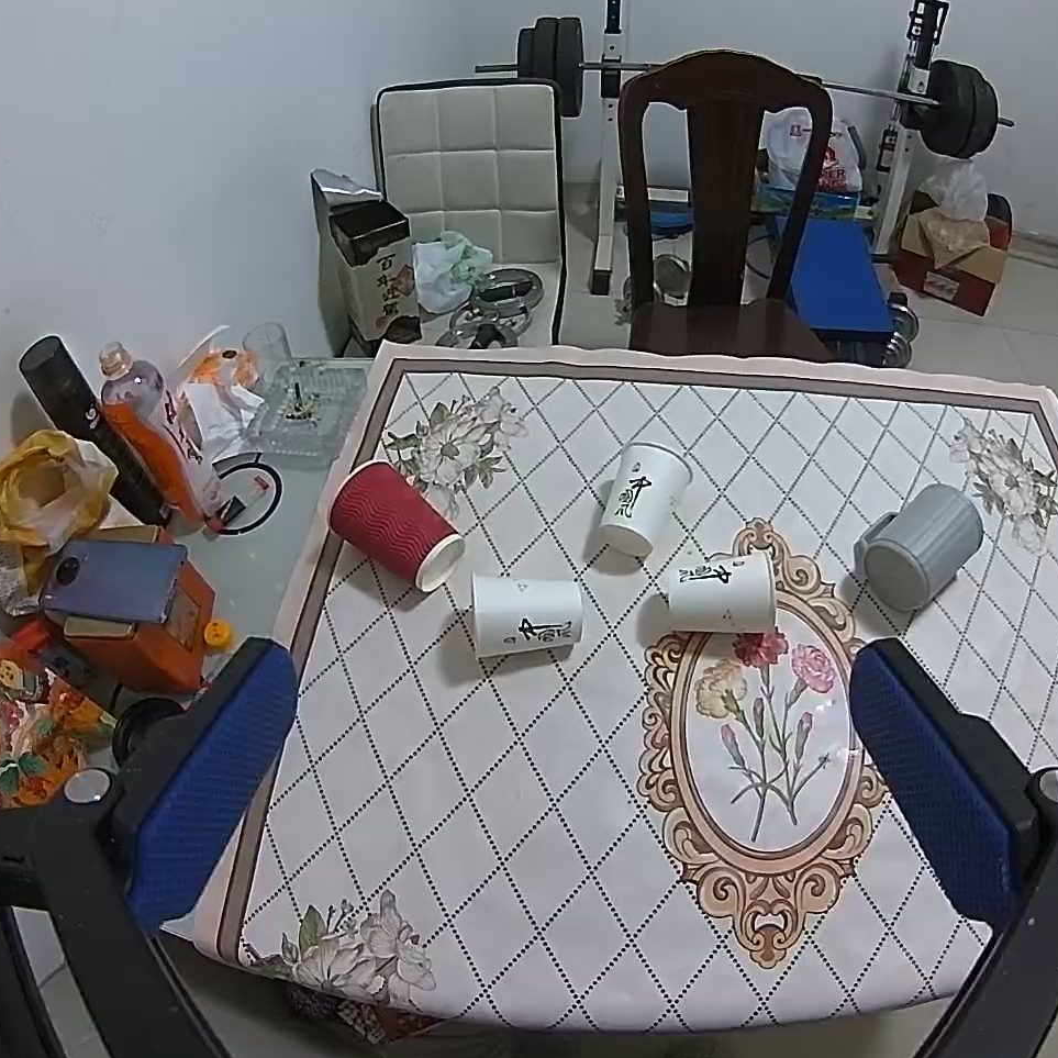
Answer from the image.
Which way, left or right in the camera's view, would the bottle seen at (138,407) move if kicked on the side turned toward the red ribbed cup seen at (383,515)?
Left.
If you number the objects in this photo along a horizontal line so that the bottle seen at (138,407) gets a smaller number than the red ribbed cup seen at (383,515), do you start counting from the right or left?
Left.
